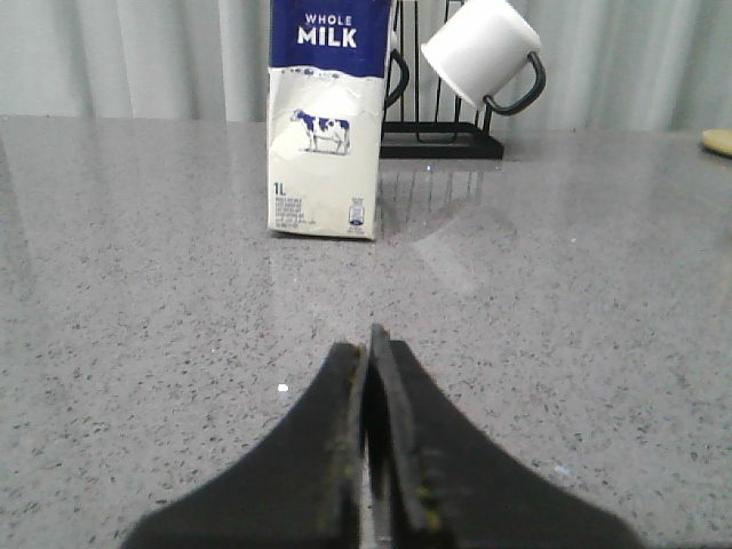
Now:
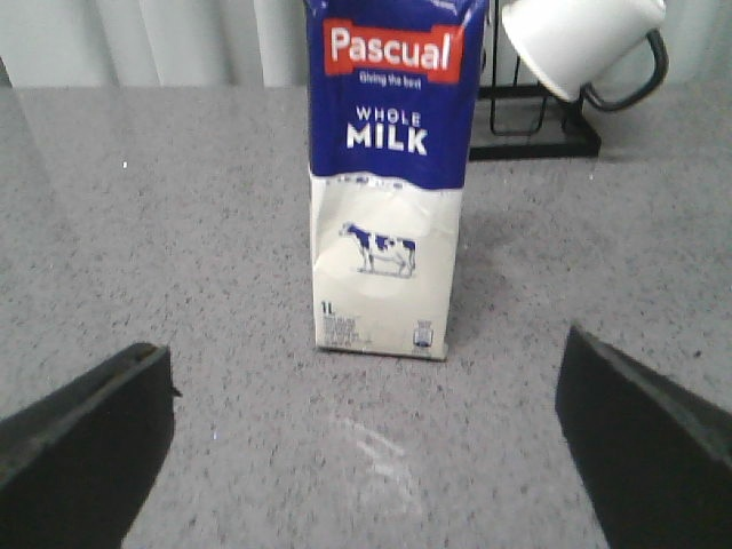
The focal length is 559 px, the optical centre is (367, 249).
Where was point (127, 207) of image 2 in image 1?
[103, 172]
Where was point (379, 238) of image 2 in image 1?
[321, 120]
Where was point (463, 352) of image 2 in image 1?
[390, 238]
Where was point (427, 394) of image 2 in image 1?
[359, 255]
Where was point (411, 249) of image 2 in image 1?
[346, 129]
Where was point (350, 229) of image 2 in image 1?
[299, 114]
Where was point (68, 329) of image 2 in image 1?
[49, 226]
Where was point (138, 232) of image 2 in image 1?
[113, 184]
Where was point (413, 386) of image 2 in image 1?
[348, 252]
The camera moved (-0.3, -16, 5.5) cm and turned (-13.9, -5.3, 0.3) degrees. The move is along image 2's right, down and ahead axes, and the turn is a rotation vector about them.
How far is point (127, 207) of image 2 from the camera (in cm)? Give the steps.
Match in image 1: (103, 172)
Lens distortion: small
Corrected for the turn = (103, 172) rotated by (13.9, 5.3, -0.3) degrees = (149, 33)
Disparity in y = 33 - 207 = -174 px
Pixels from centre = 33 - 249 = -216 px
Depth = (focal length · move down - pixels from centre · move ahead) / disparity = (559 · (-16) - (-216) · 5.5) / (-174) = (-8944 - (-1188)) / (-174) = -7756 / (-174) = 44.6 cm
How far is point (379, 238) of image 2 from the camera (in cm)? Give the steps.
Match in image 1: (321, 120)
Lens distortion: small
Corrected for the turn = (321, 120) rotated by (13.9, 5.3, -0.3) degrees = (370, -34)
Disparity in y = -34 - 238 = -272 px
Pixels from centre = -34 - 249 = -283 px
Depth = (focal length · move down - pixels from centre · move ahead) / disparity = (559 · (-16) - (-283) · 5.5) / (-272) = (-8944 - (-1556.5)) / (-272) = -7387.5 / (-272) = 27.2 cm
